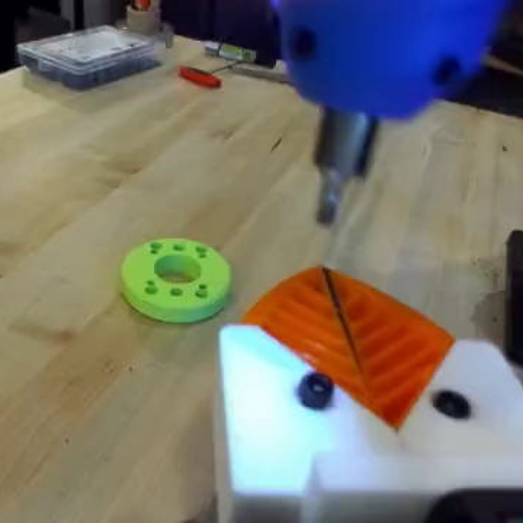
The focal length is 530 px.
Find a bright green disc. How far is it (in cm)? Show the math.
Pixel: (176, 270)
Opposite edges: (122, 280), (230, 280)
Span in pixels = 230 - 122 = 108 px
Physical span: about 8.4 cm
Distance = focal length * physical span / span in pixels = 530 * 8.4 / 108 = 41.2 cm
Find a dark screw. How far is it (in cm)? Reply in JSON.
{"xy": [314, 390], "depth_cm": 11.0}
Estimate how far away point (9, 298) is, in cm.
40.8
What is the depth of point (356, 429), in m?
0.103
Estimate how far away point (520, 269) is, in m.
0.480
